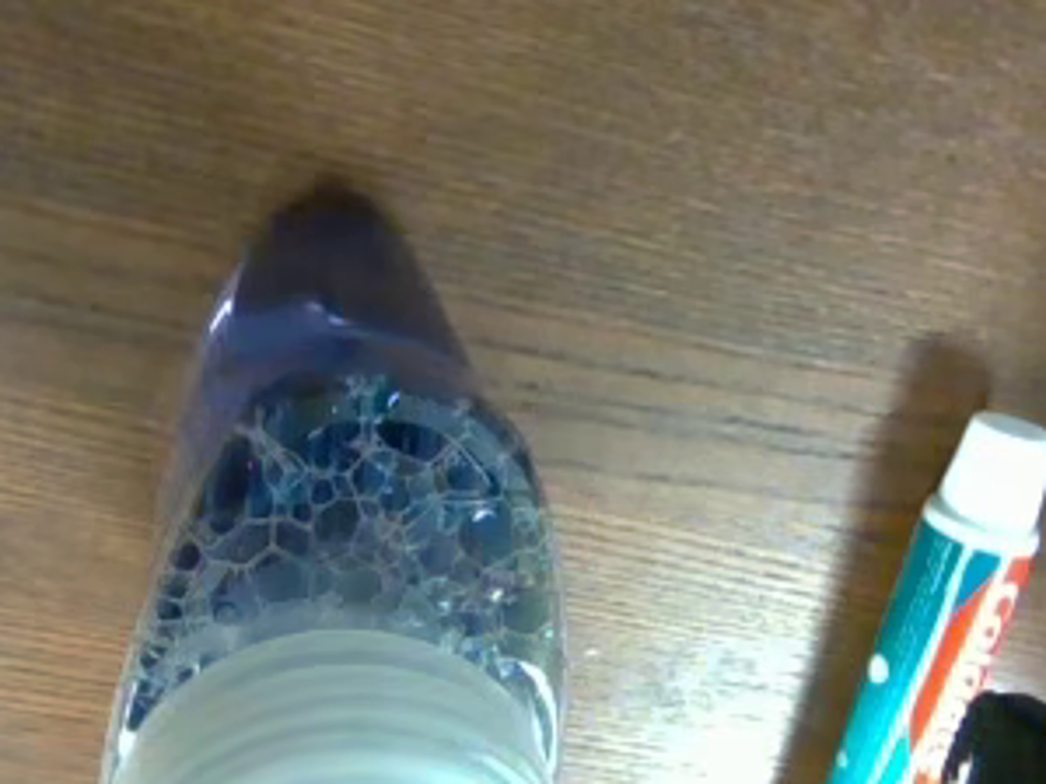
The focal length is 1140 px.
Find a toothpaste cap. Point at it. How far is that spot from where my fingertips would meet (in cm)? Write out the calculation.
Where the fingertips would meet: at (418, 764), depth ~ 9.5 cm
Toothpaste cap: at (1005, 453), depth ~ 21.6 cm
Forward = object depth - fingertip depth = 21.6 - 9.5 = 12.1 cm
Right of the fingertips ~ 11.1 cm
Down from the fingertips ~ -1.6 cm
Total distance = sqrt(forward**2 + right**2 + down**2) = sqrt(12.1**2 + 11.1**2 + (-1.6)**2) = 16.5 cm
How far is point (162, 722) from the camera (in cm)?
9.9
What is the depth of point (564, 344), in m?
0.214
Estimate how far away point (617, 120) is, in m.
0.203
